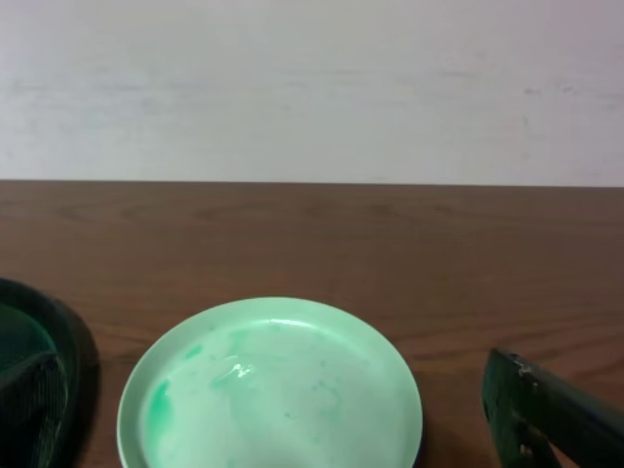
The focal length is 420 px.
The gap from the gripper tips to the teal plate located at (x=273, y=385) is around 8 inches.
